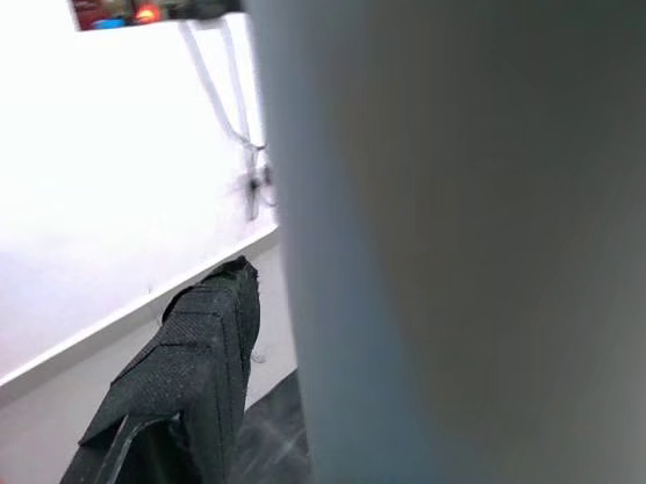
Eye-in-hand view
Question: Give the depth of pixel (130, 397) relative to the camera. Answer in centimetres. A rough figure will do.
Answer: The camera is 6 centimetres from pixel (130, 397).

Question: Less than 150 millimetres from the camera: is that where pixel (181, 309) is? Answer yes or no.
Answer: yes

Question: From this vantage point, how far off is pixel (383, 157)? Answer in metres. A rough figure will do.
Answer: I'd estimate 0.04 metres.

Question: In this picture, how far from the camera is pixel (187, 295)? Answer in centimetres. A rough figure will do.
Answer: It's roughly 9 centimetres from the lens.

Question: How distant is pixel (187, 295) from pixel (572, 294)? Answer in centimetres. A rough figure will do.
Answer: Roughly 6 centimetres in a straight line.

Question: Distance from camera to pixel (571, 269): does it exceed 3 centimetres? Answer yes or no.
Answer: yes

